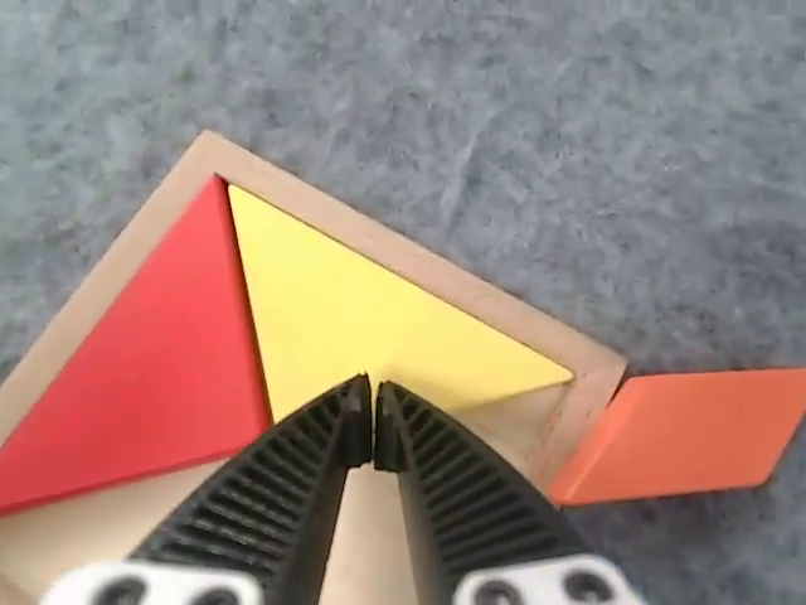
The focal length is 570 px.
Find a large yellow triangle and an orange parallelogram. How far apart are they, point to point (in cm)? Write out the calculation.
Large yellow triangle: at (365, 314), depth ~ 14.2 cm
Orange parallelogram: at (692, 429), depth ~ 12.3 cm
Difference across the image ~ 7.5 cm
Depth difference = 14.2 - 12.3 = 1.9 cm
Distance = sqrt(difference across the image**2 + depth difference**2) = sqrt(7.5**2 + 1.9**2) = 7.7 cm
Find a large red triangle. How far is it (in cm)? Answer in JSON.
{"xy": [137, 378], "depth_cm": 13.4}
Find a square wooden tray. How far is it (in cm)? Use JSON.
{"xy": [416, 269], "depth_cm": 14.5}
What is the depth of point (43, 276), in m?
0.147
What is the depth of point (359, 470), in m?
0.132
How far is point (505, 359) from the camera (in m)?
0.138
